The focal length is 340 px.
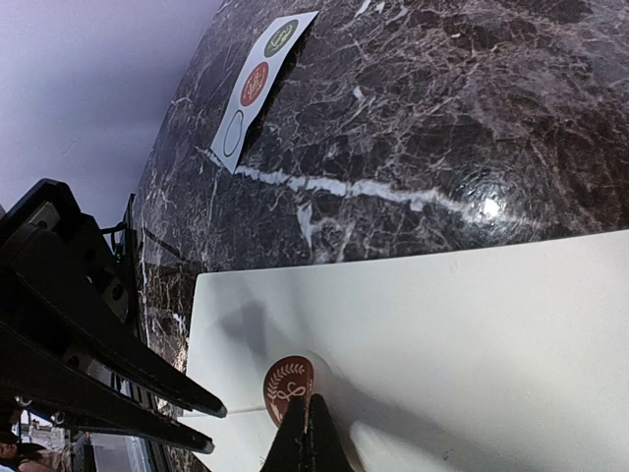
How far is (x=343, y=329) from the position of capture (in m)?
0.103

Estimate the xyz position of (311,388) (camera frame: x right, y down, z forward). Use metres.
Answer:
(0.002, 0.049, 0.101)

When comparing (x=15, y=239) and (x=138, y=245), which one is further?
(x=138, y=245)

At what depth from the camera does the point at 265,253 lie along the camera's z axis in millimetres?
150

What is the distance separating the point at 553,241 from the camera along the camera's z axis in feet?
0.197

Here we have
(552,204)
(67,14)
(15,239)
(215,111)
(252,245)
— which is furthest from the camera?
(67,14)

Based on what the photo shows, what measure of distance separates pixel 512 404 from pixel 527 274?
29 millimetres

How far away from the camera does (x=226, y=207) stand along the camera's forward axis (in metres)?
0.196

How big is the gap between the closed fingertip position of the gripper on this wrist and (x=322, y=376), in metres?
0.013

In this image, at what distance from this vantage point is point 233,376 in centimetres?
14.6

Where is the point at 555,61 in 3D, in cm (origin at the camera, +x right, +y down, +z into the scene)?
(6.6, -4.6, 6.4)

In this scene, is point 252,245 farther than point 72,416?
Yes

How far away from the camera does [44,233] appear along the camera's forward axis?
0.282ft

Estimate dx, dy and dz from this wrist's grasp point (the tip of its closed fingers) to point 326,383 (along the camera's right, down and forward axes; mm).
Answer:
(6, -5, 8)

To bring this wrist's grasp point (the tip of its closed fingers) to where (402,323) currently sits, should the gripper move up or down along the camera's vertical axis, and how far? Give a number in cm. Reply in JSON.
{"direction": "up", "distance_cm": 2.9}

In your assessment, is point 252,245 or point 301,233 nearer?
point 301,233

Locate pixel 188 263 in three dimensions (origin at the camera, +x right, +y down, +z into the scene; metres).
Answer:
(-0.083, 0.019, 0.228)

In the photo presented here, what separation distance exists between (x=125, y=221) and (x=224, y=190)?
44.2 centimetres

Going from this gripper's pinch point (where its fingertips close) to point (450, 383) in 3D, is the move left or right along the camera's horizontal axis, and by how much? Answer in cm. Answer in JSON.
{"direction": "right", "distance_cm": 3.5}

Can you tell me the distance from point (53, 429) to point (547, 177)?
334.8cm

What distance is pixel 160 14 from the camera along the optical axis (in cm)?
42.2

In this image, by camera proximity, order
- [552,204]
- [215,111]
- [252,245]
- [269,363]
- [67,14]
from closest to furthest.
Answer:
[552,204]
[269,363]
[252,245]
[215,111]
[67,14]

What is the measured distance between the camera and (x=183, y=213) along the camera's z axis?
0.866ft

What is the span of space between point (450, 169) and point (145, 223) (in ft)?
1.246

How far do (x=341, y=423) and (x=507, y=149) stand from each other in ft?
0.298

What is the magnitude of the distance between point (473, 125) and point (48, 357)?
0.436 ft

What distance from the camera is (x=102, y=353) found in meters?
0.081
